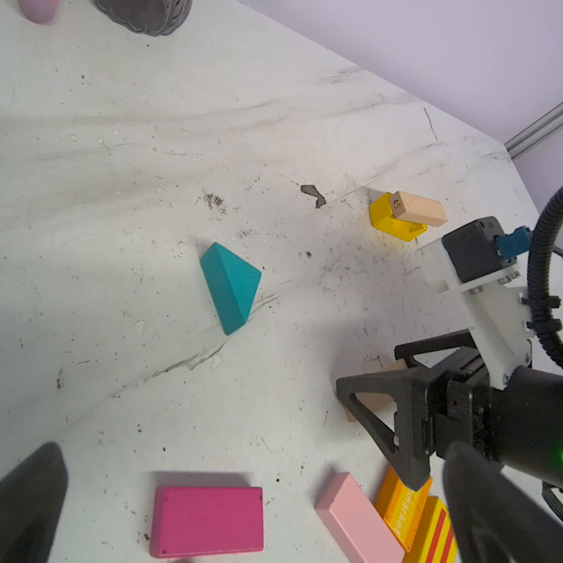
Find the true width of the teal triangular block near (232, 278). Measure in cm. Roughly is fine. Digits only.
4

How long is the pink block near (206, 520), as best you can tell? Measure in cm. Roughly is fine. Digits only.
6

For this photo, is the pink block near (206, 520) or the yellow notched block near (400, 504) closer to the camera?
pink block

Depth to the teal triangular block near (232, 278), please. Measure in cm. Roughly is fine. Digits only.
26

